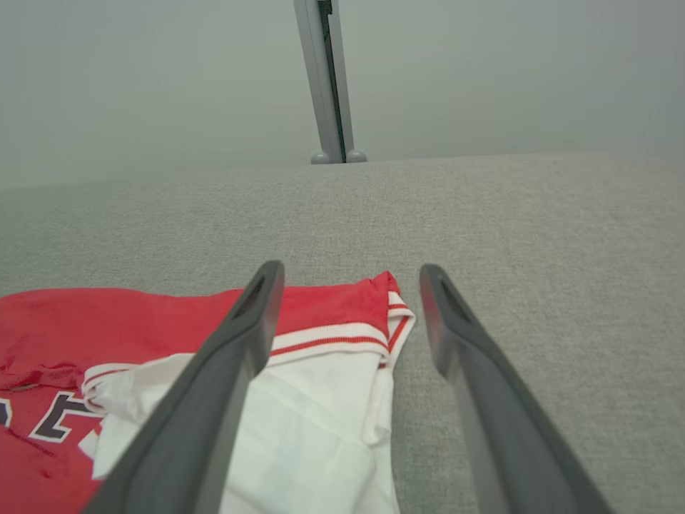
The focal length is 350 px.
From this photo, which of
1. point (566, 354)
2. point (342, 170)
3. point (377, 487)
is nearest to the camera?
point (377, 487)

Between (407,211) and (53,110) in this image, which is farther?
(53,110)

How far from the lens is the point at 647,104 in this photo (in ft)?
1.71

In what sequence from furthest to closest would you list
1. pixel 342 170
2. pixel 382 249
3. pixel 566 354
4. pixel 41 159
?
1. pixel 41 159
2. pixel 342 170
3. pixel 382 249
4. pixel 566 354

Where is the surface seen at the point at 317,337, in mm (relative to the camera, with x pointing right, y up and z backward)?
(-13, -41, -181)

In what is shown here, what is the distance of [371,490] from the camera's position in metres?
0.14

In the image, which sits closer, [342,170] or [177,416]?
[177,416]

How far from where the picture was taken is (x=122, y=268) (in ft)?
0.91

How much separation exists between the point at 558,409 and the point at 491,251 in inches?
4.32

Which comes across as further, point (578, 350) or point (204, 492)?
point (578, 350)

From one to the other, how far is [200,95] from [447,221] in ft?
1.86

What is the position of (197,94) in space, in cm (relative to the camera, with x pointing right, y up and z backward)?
(-26.4, 29.7, -63.6)

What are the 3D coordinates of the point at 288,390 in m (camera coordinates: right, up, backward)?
(-0.024, -0.061, -0.160)

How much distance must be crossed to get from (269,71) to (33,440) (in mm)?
584

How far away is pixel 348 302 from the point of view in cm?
19.6

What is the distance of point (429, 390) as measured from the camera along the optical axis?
172mm

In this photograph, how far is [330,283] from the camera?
233 mm

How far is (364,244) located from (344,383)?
122 millimetres

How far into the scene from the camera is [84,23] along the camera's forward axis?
583 millimetres

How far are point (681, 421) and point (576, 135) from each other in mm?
571

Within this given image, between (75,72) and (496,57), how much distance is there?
2.450ft

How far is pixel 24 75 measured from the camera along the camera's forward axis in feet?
2.18

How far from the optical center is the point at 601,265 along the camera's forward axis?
217 millimetres
